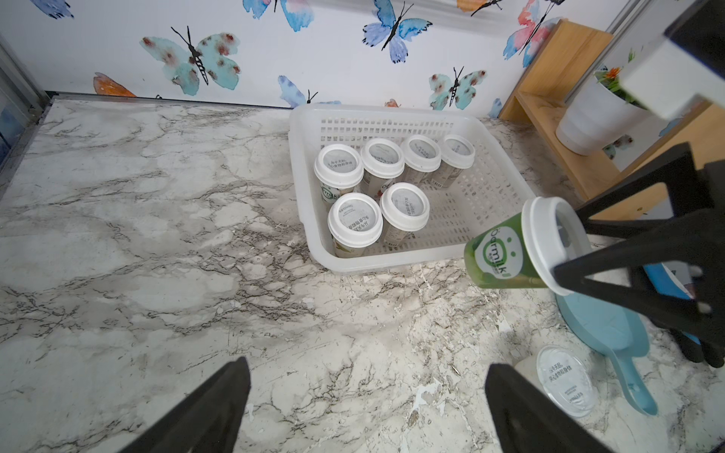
For the green jar at (498, 255), what's the left/right correction for the gripper?
=> right by 0.103 m
Camera distance of the green jar at (498, 255)?
=> 0.197 m
